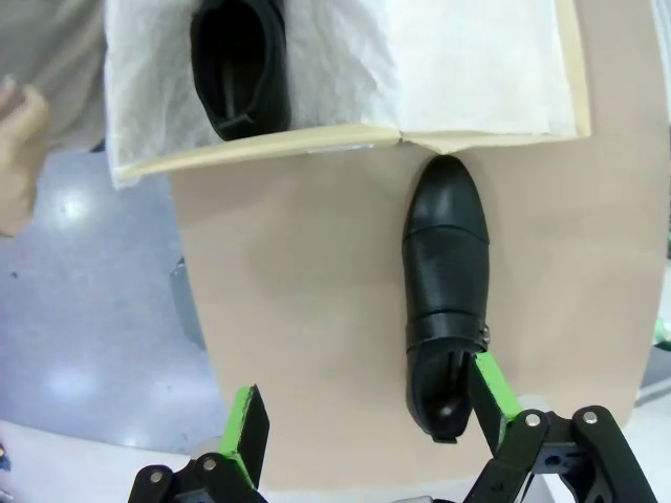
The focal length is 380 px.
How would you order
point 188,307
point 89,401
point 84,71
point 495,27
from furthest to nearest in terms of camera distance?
1. point 89,401
2. point 188,307
3. point 84,71
4. point 495,27

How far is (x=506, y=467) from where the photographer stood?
7.6 cm

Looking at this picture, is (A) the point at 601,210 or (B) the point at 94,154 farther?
(B) the point at 94,154

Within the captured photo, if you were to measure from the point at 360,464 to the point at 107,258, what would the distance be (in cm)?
129.7

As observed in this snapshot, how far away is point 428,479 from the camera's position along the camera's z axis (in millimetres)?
485

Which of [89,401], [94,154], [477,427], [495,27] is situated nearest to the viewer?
[495,27]

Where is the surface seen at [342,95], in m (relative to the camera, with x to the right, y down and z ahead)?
(-0.001, -0.134, 0.267)

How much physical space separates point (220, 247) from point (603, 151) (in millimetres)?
434

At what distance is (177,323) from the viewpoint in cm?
136.7

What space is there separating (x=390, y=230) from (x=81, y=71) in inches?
16.25

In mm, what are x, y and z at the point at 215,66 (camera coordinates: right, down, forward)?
(-118, -189, 301)

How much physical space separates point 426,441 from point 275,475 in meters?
0.22

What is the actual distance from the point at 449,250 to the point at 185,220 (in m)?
0.27

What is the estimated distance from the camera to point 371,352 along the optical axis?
16.42 inches

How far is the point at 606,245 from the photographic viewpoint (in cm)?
37.0

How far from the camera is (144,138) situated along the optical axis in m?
0.26

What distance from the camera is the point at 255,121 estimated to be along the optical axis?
0.931 ft

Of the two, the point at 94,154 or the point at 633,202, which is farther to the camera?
the point at 94,154

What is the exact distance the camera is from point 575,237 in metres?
0.37

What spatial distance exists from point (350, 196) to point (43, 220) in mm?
1560

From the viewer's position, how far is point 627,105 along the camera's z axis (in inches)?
12.49

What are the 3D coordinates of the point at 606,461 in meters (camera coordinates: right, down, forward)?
(0.065, 0.047, 0.069)

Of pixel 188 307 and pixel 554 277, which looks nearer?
pixel 554 277
